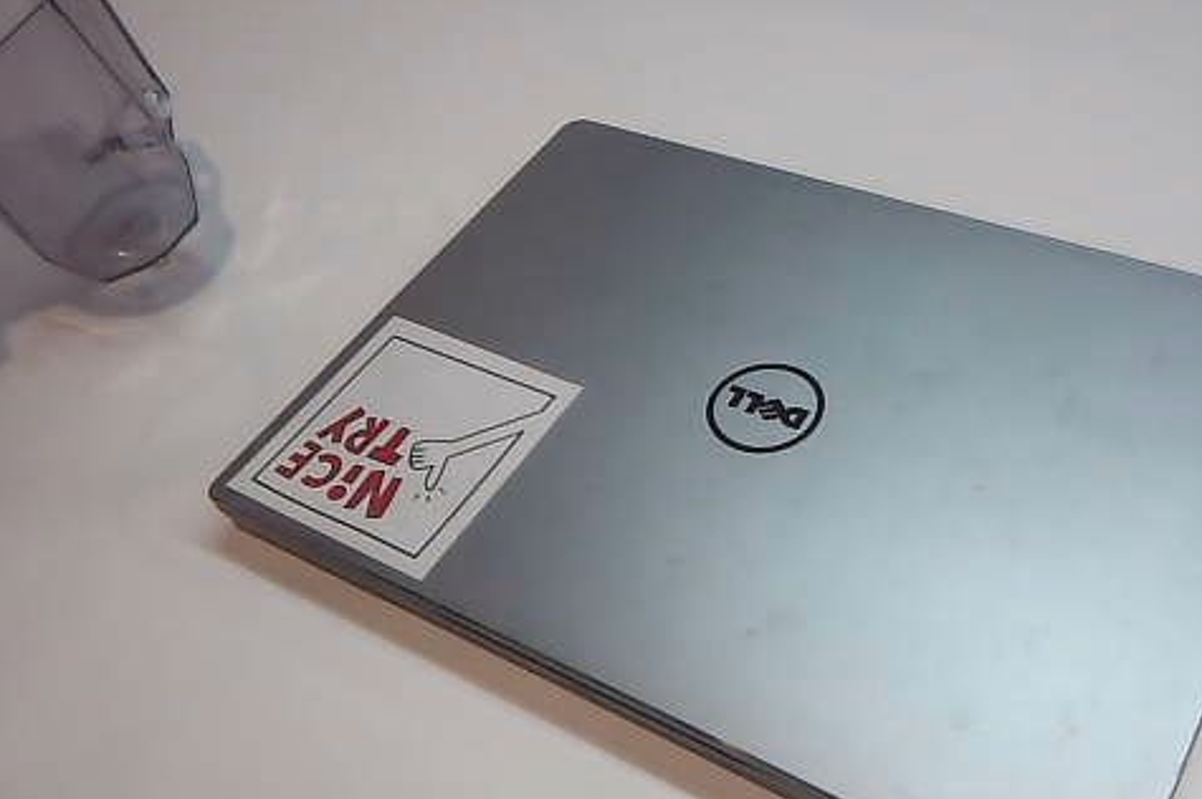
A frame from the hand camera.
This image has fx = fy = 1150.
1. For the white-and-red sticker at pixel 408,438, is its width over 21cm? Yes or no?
No.
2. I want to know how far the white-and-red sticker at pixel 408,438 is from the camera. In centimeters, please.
About 40.4cm.
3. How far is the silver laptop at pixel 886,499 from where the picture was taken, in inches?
Around 14.3in.
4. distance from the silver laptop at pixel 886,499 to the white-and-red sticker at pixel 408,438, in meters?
Estimated: 0.169m.
